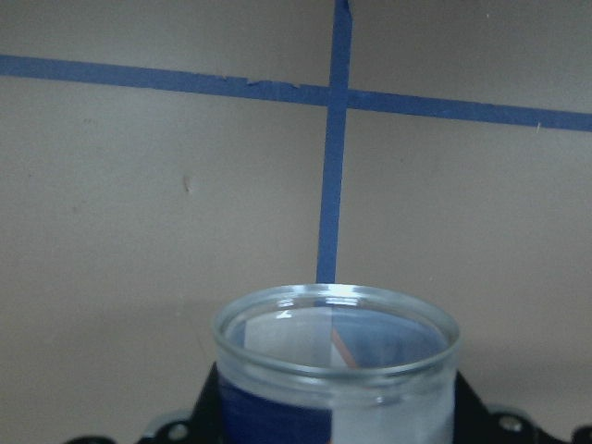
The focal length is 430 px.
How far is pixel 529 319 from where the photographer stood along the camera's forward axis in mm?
237

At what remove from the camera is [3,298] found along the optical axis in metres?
0.211

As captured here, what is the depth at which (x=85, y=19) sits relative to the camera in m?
0.212

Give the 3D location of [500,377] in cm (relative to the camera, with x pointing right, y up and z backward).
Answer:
(11.2, -8.5, -23.6)

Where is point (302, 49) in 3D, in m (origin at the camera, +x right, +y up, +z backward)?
(0.003, 0.090, -0.222)

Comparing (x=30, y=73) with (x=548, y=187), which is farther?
(x=548, y=187)

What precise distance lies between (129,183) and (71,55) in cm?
6.9

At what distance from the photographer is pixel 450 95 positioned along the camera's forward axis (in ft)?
0.753

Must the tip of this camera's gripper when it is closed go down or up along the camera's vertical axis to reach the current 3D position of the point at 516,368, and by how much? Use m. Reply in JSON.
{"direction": "down", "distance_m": 0.022}

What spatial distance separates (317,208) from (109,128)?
0.112 metres

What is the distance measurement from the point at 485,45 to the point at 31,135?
0.239 metres

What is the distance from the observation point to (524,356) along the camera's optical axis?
237 millimetres

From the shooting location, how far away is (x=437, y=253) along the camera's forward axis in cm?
23.1

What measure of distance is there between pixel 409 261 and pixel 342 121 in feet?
0.269

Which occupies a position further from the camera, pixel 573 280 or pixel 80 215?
pixel 573 280

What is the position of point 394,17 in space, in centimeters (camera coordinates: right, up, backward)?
(5.1, 10.9, -22.6)

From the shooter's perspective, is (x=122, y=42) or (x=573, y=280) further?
(x=573, y=280)

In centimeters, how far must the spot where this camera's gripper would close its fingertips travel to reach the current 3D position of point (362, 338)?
4.5

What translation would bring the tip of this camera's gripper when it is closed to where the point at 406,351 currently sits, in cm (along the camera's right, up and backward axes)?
(3.6, 0.1, -3.0)

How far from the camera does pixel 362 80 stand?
0.225 m

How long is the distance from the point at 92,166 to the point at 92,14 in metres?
0.075

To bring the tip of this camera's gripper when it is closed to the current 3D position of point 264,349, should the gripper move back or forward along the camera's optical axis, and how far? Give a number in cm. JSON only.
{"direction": "forward", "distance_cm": 4.2}

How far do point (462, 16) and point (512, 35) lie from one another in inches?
1.17

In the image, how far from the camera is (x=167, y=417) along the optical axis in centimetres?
21.6

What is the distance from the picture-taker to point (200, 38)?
8.54 inches
